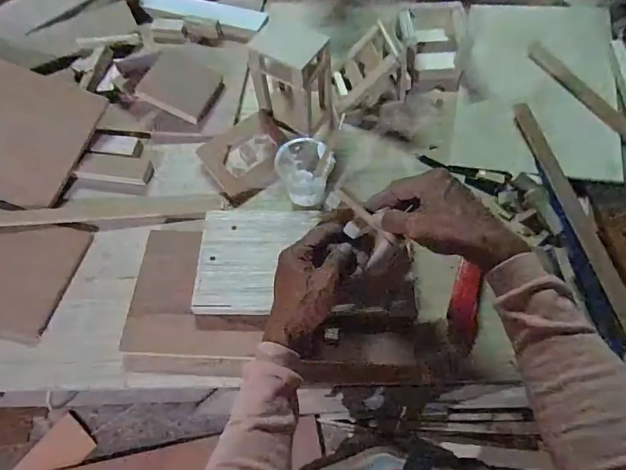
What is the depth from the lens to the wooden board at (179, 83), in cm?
63.3
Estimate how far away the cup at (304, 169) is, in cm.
53.6
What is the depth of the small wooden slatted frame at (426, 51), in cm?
66.3
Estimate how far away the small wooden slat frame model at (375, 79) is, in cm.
61.6
